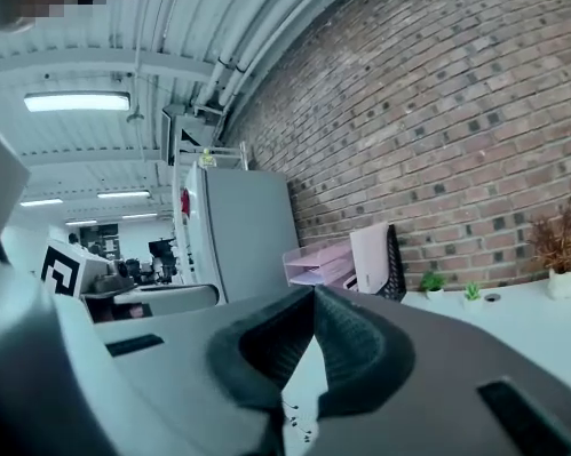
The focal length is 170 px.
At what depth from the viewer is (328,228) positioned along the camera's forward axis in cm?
94.2

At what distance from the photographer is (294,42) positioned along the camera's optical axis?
877mm

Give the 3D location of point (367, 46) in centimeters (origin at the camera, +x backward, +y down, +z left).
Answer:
(-50.2, -88.7, -37.1)

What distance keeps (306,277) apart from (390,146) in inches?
26.33

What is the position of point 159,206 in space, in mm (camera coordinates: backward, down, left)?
(-3365, -383, 2702)

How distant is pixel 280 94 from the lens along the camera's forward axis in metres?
1.088

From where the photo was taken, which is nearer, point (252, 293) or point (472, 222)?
point (472, 222)

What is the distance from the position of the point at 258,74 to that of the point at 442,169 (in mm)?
1810

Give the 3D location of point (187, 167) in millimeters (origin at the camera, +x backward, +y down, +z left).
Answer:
(-1366, -493, 863)

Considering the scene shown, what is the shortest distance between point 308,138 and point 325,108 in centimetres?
21.2

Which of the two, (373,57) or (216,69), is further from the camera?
(216,69)

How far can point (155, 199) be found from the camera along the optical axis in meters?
3.201

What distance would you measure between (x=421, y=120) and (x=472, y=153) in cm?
22.9

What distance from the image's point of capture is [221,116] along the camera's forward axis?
1.657 metres

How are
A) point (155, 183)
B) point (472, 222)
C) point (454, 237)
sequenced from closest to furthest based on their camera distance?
point (472, 222), point (454, 237), point (155, 183)

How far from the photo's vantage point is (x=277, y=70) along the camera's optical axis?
1.083 metres

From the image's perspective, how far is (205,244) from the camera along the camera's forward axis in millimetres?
765

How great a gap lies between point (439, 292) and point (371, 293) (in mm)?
266

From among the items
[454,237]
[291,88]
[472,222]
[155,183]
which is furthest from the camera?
[155,183]

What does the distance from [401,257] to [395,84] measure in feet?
2.502

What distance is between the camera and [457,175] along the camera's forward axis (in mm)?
403

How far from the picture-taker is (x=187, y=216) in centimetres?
101.3

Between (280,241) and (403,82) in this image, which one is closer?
(403,82)
